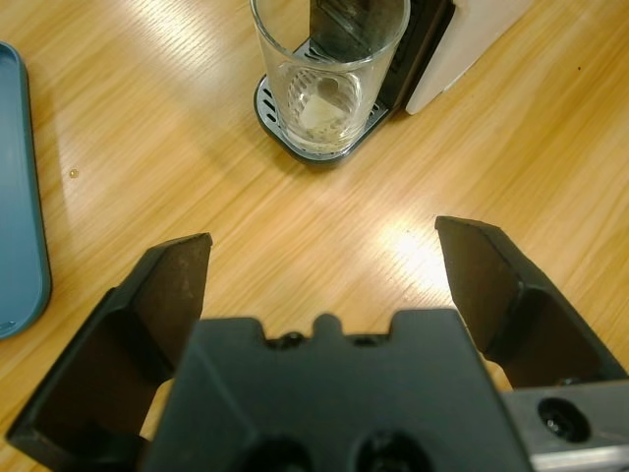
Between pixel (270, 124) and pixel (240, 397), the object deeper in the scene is pixel (270, 124).
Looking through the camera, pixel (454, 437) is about 4.0 cm away.
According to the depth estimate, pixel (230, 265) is 21.7 cm from the camera.
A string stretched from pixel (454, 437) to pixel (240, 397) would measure 3.1 cm.
